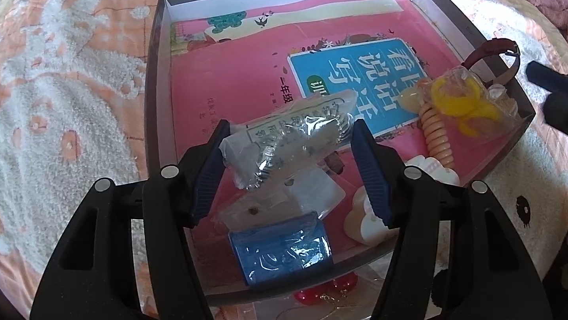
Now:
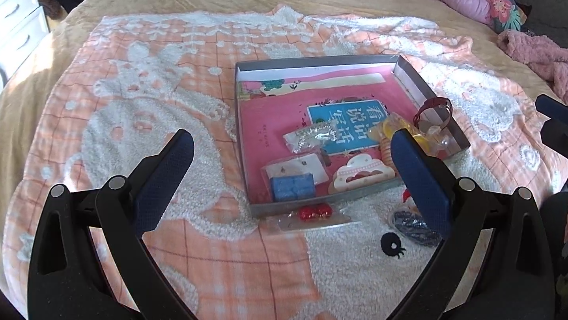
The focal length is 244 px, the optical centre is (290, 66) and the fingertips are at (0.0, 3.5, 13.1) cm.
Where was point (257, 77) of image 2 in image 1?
[201, 12]
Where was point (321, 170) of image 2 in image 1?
[329, 186]
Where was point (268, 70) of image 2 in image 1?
out of view
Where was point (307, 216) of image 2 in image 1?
[311, 297]
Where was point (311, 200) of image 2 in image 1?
[320, 280]
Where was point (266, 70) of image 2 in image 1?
out of view
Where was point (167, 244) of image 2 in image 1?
out of view
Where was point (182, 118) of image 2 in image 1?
[83, 102]
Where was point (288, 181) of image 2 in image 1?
[271, 245]
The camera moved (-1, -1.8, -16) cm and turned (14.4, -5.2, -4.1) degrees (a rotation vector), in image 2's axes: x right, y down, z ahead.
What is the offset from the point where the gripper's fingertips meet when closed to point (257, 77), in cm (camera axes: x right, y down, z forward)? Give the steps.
In image 1: (201, 12)
Lens distortion: too large to triangulate
Estimated depth ≈ 39.2 cm
Right of the camera = (x - centre x) * depth / focal length = (257 - 290) * 39.2 / 244 = -5.3 cm
Down from the camera = (y - centre y) * depth / focal length = (77 - 66) * 39.2 / 244 = 1.8 cm
Offset = (right, down, depth) - fingertips = (-5.3, 1.8, 39.2) - (0.0, 3.5, 13.1) = (-5.3, -1.7, 26.1) cm
Would closing now pinch that exact spot? no
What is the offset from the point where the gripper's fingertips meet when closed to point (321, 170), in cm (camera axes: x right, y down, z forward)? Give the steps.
In image 1: (329, 186)
Lens distortion: noticeable, but triangulation still works here
Corrected for the turn = (329, 186) rotated by (-14.4, 5.2, 4.1) degrees = (349, 283)
Shift in y = 283 - 170 = 113 px
Pixels from centre = 283 - 66 = 217 px
Depth = (focal length * move down - pixels from centre * move ahead) / shift = (244 * (-1.8) - 217 * (-16)) / 113 = (-439.2 - (-3472)) / 113 = 3032.8 / 113 = 26.8 cm
Right of the camera ≈ 3.6 cm
Down from the camera ≈ 12.2 cm
Offset = (right, down, depth) - fingertips = (3.6, 12.2, 26.8) - (0.0, 3.5, 13.1) = (3.6, 8.7, 13.7) cm
Would closing now pinch that exact spot? no
